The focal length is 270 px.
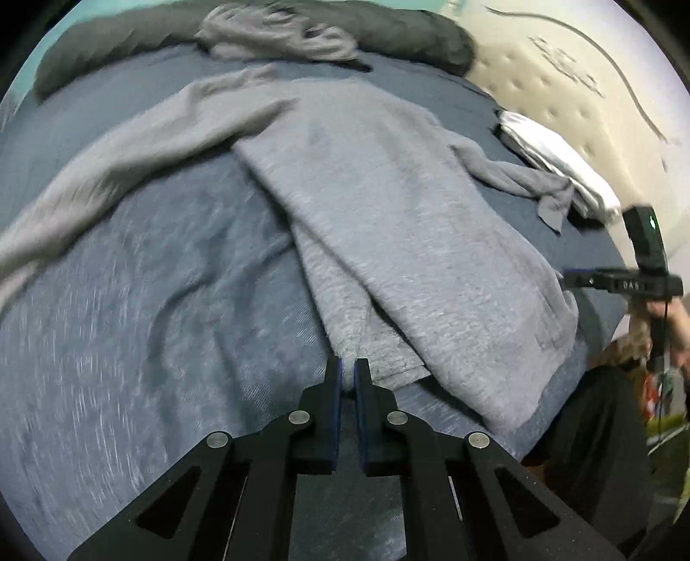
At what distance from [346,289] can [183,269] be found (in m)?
0.102

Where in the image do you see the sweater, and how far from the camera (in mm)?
[388,215], 179 mm

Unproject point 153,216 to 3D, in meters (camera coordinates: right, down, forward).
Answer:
(-0.138, -0.055, 0.148)

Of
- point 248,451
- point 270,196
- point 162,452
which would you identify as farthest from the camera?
point 270,196

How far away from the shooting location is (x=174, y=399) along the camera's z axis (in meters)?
0.109

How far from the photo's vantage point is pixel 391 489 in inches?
4.66

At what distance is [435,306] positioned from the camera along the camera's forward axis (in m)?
0.152

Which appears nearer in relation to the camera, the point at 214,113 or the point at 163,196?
the point at 163,196

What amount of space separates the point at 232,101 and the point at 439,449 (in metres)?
0.328

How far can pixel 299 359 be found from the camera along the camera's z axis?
0.449ft

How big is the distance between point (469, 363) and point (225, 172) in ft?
0.725

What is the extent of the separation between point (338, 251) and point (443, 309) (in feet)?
0.235

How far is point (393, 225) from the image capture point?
0.575 feet

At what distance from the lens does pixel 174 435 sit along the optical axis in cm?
10.0

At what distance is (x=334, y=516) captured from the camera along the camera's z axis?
10.4 centimetres

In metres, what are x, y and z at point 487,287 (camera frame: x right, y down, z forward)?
(0.099, -0.004, 0.168)

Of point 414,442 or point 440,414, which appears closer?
point 414,442

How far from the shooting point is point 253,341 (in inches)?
5.38
